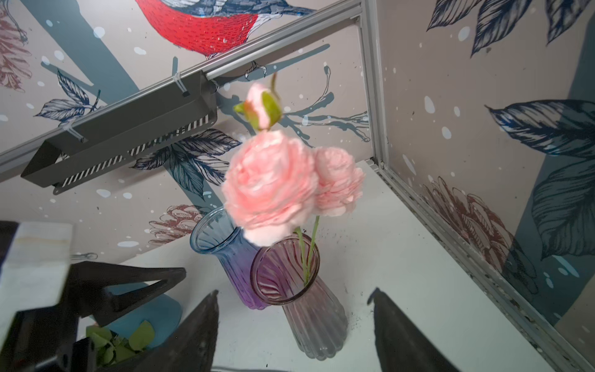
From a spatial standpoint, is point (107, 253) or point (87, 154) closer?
point (87, 154)

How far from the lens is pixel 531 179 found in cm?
27.3

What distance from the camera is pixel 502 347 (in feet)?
1.000

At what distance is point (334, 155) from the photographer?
0.615 ft

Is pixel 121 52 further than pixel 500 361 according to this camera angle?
Yes

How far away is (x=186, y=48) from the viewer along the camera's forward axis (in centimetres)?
49.8

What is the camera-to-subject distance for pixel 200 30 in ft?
1.589

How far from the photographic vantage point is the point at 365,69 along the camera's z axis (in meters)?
0.572

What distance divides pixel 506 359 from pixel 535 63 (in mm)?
364

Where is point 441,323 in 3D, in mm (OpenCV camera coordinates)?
(242, 219, 347)

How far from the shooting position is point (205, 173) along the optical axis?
67.1 centimetres

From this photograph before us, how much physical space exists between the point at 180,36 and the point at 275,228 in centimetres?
54.0

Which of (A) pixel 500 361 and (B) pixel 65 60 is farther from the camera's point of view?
(B) pixel 65 60

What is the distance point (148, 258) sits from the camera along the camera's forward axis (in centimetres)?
72.6

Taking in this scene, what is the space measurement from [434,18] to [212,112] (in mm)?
423

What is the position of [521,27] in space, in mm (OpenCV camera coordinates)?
(240, -155, 222)

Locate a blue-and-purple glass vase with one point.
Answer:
(225, 248)

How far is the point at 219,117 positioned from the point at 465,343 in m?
0.685
